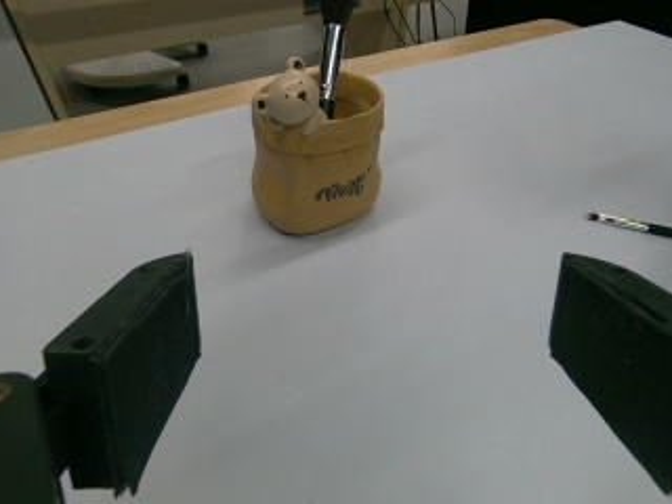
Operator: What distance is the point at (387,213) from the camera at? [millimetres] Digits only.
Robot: 314
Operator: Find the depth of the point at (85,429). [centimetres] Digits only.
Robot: 6.4
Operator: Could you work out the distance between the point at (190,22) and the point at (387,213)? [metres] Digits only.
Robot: 1.295
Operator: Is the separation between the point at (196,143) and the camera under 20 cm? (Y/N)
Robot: N.
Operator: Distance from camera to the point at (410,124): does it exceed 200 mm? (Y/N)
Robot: Y.
